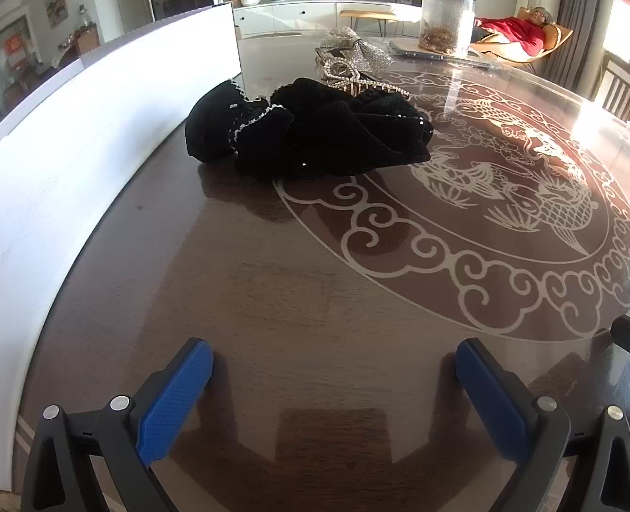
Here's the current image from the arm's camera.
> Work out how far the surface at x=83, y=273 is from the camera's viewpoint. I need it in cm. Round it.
15 centimetres
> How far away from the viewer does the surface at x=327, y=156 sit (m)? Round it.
0.14 metres
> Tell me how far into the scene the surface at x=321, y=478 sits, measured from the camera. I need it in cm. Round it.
9 centimetres
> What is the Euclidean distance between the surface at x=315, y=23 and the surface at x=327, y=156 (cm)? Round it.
286 centimetres
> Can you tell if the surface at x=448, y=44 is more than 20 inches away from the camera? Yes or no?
No
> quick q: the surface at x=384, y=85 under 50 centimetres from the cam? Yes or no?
Yes
